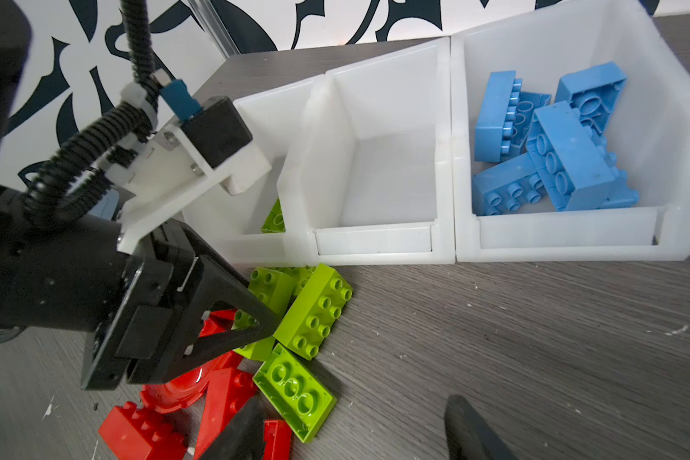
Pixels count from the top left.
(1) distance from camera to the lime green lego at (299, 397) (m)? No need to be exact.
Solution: 0.20 m
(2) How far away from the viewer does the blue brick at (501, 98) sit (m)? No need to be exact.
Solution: 0.22 m
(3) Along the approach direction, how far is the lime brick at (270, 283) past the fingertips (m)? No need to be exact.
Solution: 0.13 m
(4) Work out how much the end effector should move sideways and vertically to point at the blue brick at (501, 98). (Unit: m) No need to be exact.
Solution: 0.11 m to the right, then 0.08 m up
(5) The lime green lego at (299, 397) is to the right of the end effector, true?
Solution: no
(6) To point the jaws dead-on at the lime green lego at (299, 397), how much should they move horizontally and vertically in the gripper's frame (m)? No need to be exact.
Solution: 0.04 m to the left, then 0.09 m down
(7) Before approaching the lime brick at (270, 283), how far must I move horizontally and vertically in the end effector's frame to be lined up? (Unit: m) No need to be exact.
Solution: 0.07 m to the left, then 0.04 m down
